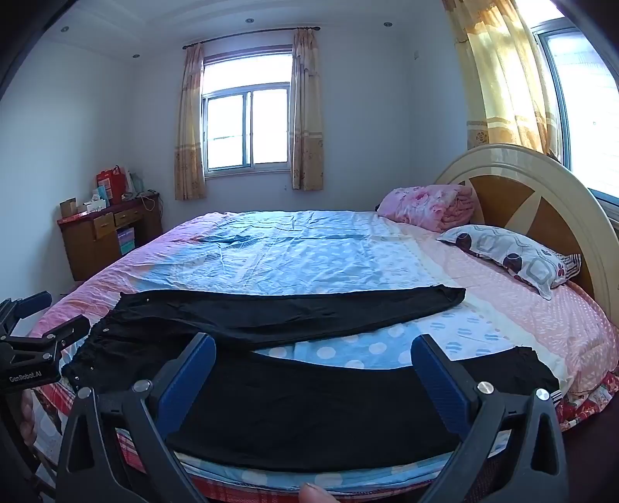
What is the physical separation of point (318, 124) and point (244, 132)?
0.805 m

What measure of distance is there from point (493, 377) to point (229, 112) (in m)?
2.909

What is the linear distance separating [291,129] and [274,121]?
291mm

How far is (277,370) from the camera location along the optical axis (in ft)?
1.128

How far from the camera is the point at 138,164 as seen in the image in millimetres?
2150

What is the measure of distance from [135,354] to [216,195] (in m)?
2.351

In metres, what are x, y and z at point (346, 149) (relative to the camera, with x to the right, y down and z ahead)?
(0.360, -1.210, 2.230)

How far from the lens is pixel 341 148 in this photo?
7.307 feet

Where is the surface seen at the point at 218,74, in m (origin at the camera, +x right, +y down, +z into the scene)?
(-1.074, -2.201, 1.896)

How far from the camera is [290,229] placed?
117.2 cm

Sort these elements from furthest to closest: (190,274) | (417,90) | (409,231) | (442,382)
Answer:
(417,90) > (409,231) > (190,274) > (442,382)

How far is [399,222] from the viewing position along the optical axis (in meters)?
1.278

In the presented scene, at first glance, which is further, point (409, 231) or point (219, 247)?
point (409, 231)

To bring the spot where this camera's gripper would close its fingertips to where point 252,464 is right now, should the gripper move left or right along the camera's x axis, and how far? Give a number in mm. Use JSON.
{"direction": "left", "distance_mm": 71}

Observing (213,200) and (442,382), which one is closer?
(442,382)

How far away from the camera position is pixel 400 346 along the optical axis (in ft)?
1.239

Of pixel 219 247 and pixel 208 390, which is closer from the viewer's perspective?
pixel 208 390

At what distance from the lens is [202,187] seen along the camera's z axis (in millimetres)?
2298

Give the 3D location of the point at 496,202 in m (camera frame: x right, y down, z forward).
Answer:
(1.035, -0.357, 1.003)

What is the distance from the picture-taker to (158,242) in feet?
3.067

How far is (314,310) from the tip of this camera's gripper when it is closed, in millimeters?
388

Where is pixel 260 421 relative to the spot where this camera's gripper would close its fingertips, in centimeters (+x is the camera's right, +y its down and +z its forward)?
(-6.8, 16.7, 13.2)

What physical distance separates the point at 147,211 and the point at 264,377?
260.8 centimetres

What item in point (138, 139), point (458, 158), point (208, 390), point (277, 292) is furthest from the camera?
point (138, 139)

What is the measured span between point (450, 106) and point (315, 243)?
62.17 inches

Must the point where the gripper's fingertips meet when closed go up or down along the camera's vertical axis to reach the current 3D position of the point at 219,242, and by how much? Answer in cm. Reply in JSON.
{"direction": "up", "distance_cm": 14.3}

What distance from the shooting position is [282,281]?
0.649 metres
